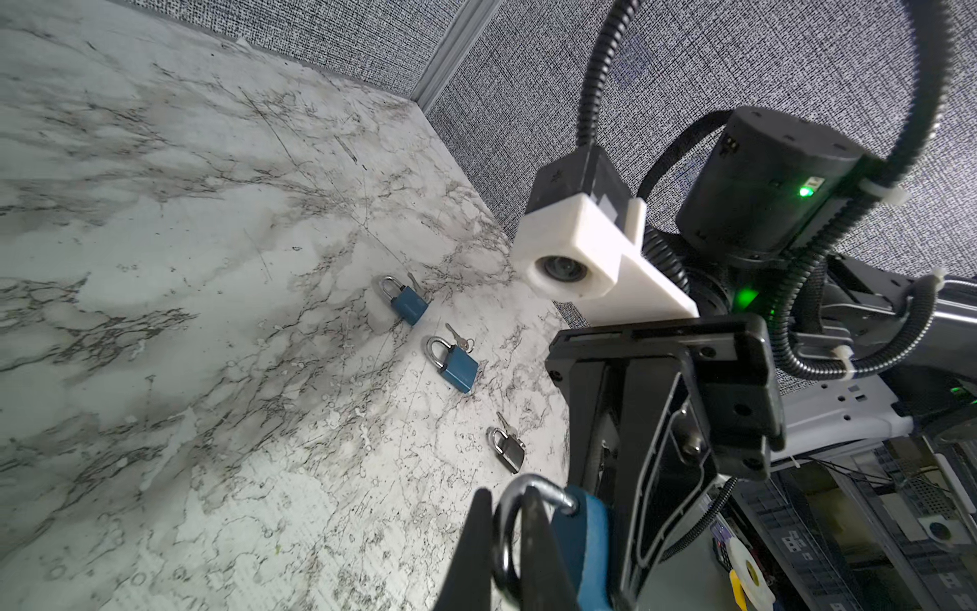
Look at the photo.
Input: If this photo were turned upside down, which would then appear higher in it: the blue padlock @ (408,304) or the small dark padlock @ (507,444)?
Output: the small dark padlock
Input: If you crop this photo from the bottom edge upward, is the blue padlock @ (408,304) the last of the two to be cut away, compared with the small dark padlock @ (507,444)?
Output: yes
